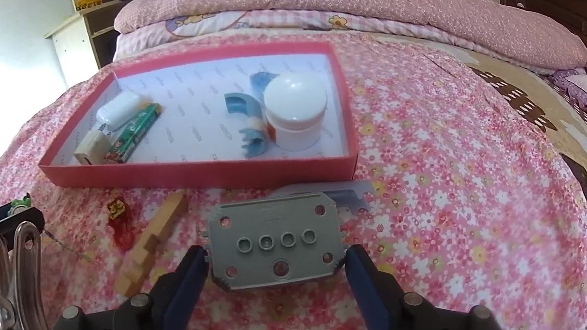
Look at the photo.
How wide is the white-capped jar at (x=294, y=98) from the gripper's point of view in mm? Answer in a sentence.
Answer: I'd say 38 mm.
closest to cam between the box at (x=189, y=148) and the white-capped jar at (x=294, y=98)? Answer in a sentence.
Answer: Pretty sure it's the white-capped jar.
